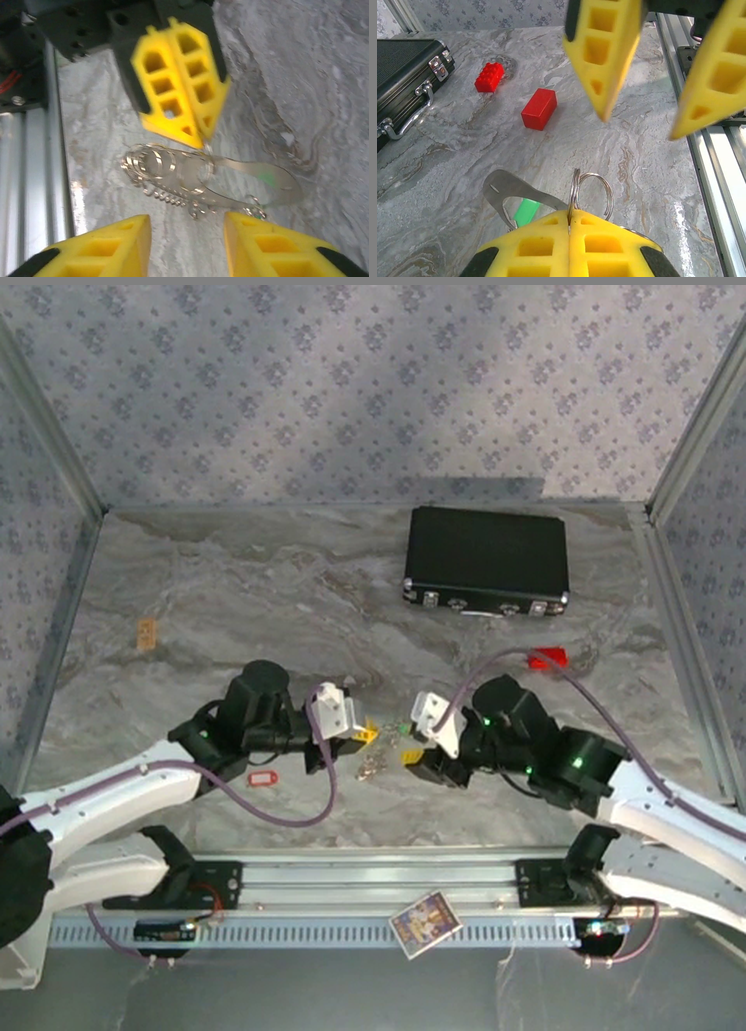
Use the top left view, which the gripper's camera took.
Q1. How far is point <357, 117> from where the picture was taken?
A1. I'd say 13 inches.

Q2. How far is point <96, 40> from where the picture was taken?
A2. I'd say 5 inches.

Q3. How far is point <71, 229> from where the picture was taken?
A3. I'd say 10 inches.

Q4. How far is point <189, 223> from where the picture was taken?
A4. I'd say 10 inches.

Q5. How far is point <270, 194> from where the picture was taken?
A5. I'd say 11 inches.

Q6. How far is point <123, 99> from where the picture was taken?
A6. I'd say 13 inches.

